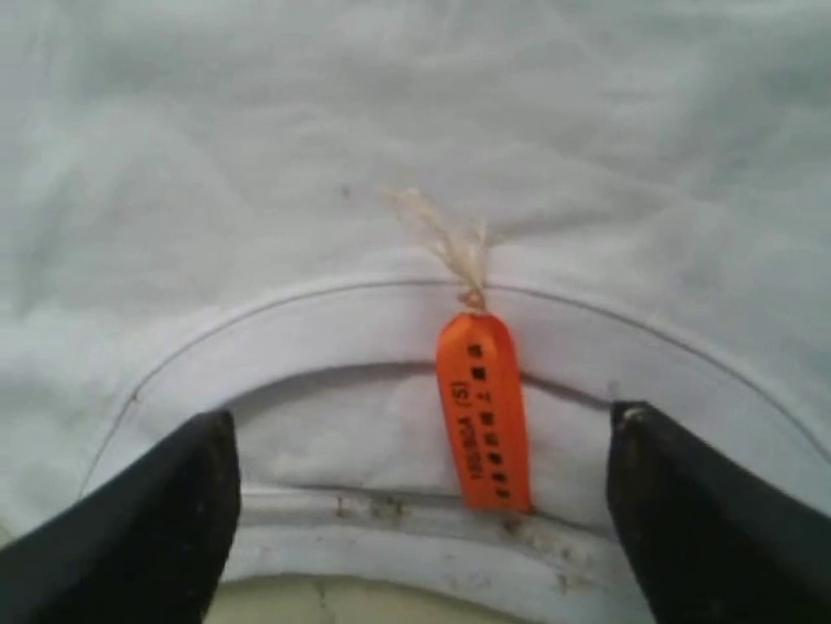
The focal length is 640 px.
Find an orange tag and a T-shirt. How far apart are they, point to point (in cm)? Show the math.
Orange tag: at (481, 386), depth ≈ 13.2 cm
T-shirt: at (205, 256), depth ≈ 16.0 cm
Offset in the image plane ≈ 7.1 cm
Depth offset = 16.0 - 13.2 = 2.8 cm
Distance = √(offset in the image plane² + depth offset²) = √(7.1² + 2.8²) = 7.6 cm
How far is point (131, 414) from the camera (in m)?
0.163
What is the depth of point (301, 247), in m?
0.152
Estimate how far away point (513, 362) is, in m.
0.138
